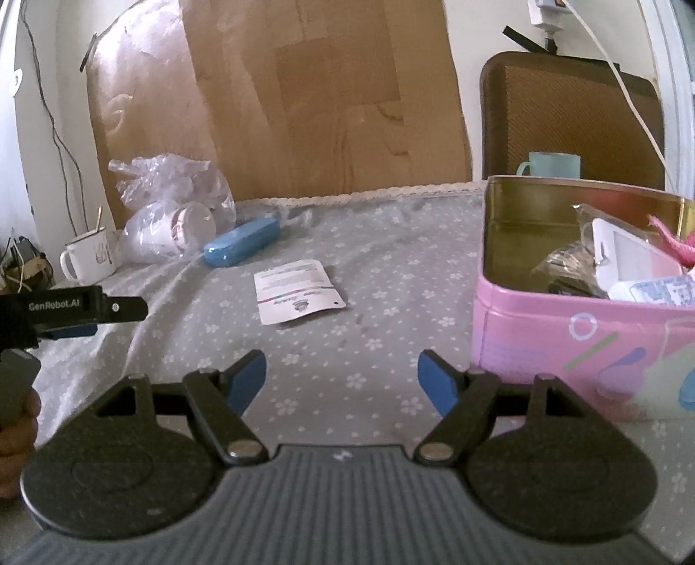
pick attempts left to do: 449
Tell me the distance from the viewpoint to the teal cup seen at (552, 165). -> 345 millimeters
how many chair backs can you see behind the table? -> there is one chair back.
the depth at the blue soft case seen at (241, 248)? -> 405 millimeters
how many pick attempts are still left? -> 449 pick attempts
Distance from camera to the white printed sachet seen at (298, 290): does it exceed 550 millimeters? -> no
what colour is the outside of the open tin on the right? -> mostly pink
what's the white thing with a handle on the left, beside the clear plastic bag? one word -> mug
